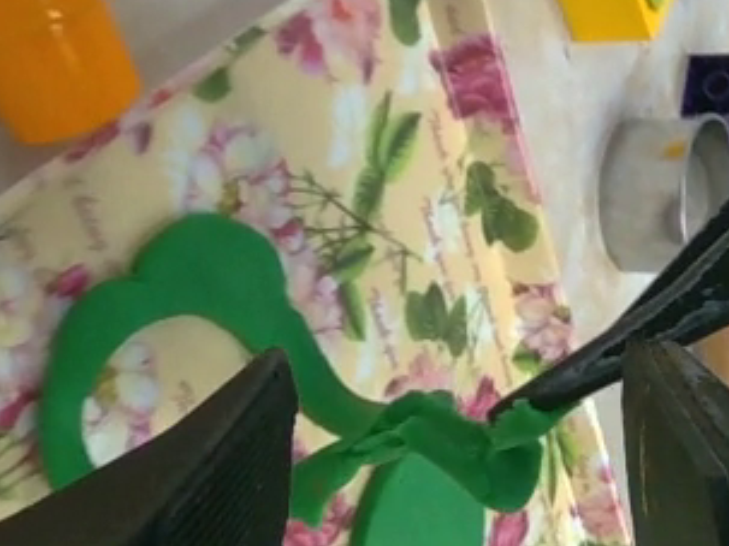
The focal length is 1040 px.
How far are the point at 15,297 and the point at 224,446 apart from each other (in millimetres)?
111

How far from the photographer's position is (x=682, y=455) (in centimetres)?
10.8

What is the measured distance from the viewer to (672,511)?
4.46 inches

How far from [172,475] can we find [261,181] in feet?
0.523

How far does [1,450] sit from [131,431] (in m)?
0.030

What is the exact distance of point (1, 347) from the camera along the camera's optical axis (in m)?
0.202

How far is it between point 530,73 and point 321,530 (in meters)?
0.173

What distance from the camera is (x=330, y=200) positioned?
0.272m

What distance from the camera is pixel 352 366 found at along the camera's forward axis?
0.929 ft

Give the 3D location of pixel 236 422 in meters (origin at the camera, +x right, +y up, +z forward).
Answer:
(-0.013, -0.016, 0.113)

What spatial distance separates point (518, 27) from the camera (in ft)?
1.146

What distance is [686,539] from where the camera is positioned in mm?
106

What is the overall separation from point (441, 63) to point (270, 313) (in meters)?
0.103

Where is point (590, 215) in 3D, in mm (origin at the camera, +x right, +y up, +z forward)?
(90, 23, 403)

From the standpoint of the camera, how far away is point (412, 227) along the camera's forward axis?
0.991ft

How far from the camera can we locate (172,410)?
0.236 m

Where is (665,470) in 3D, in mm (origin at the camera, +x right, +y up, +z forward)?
(34, -22, 116)

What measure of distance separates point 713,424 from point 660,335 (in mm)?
49
